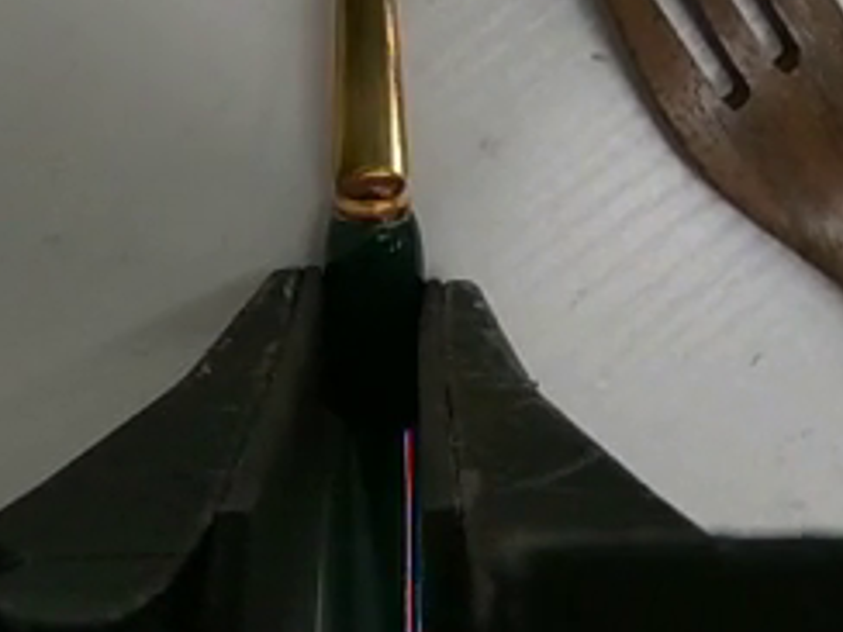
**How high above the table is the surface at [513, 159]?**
0mm

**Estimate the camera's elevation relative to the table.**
138mm

